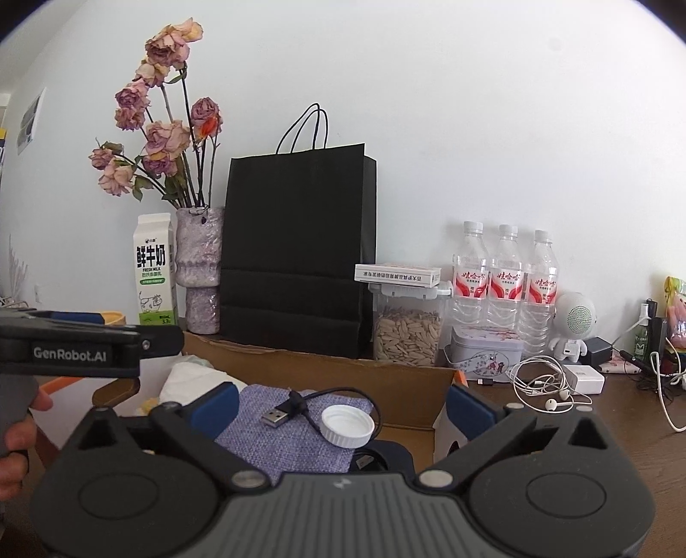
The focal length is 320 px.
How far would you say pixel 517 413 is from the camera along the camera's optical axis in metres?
0.080

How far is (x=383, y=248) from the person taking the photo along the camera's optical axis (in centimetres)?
55.2

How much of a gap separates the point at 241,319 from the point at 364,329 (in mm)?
214

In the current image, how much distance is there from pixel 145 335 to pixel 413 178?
495 millimetres

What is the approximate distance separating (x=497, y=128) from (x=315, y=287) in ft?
1.398

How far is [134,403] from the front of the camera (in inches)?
10.57

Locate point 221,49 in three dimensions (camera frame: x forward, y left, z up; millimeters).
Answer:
(549, 305, 646)

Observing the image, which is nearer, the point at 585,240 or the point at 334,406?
the point at 334,406

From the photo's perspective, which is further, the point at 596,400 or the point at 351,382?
the point at 596,400

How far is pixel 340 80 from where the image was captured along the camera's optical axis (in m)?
0.504

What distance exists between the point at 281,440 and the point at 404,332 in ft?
0.997

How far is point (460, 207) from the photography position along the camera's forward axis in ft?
1.643

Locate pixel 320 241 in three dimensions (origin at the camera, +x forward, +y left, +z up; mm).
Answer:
(464, 35, 101)

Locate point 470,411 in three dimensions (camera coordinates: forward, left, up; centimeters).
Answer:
(10.3, -4.5, -3.6)

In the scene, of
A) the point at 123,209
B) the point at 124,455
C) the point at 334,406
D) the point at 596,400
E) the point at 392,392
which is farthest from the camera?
the point at 123,209

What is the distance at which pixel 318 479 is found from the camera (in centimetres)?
5.6

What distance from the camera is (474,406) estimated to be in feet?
0.333

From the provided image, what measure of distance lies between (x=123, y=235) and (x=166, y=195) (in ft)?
1.175

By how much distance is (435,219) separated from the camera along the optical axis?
1.697 feet

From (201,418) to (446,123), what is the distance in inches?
22.66

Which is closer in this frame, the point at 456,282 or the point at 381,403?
the point at 381,403

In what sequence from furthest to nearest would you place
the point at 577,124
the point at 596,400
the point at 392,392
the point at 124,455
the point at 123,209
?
the point at 123,209 > the point at 577,124 > the point at 596,400 > the point at 392,392 > the point at 124,455

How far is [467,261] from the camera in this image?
0.480 metres
